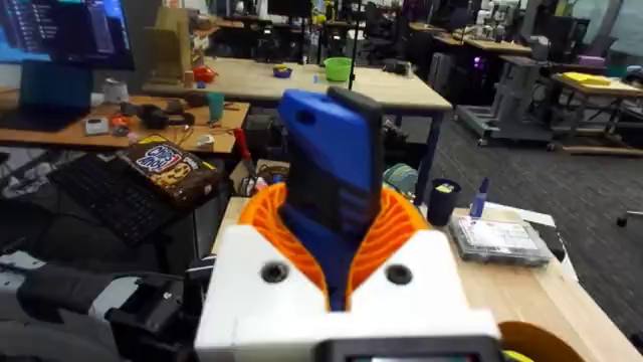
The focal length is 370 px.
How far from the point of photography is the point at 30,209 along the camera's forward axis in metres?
1.741

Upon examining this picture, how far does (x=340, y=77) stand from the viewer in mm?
2538

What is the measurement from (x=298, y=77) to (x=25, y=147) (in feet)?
5.299

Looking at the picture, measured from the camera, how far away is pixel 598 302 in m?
1.851

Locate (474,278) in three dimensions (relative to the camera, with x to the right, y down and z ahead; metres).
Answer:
(0.306, 0.210, 0.755)

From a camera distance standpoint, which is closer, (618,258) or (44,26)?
(44,26)

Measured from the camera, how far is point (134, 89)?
6.638ft

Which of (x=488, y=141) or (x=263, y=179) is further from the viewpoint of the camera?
(x=488, y=141)

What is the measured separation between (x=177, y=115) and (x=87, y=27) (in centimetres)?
51.7

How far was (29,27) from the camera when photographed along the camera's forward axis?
1.593 m

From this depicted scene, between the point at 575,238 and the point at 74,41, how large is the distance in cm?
294.4

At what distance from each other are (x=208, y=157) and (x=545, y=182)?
2742 millimetres

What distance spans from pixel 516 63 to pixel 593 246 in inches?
75.67

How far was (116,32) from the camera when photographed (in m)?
1.609

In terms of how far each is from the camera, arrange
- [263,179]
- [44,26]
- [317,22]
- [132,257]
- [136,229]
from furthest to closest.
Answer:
[317,22]
[132,257]
[44,26]
[263,179]
[136,229]

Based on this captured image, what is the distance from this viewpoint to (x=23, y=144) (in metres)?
1.353

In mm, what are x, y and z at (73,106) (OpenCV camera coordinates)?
(-1140, -316, 1659)

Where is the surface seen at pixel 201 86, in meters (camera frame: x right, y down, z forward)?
(-0.727, -0.520, 2.148)

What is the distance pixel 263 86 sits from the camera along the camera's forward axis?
2.276 metres

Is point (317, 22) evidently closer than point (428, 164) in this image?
No

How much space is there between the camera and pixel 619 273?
2.062 metres

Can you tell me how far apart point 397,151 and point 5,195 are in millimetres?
2461

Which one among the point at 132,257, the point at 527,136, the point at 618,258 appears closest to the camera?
the point at 132,257
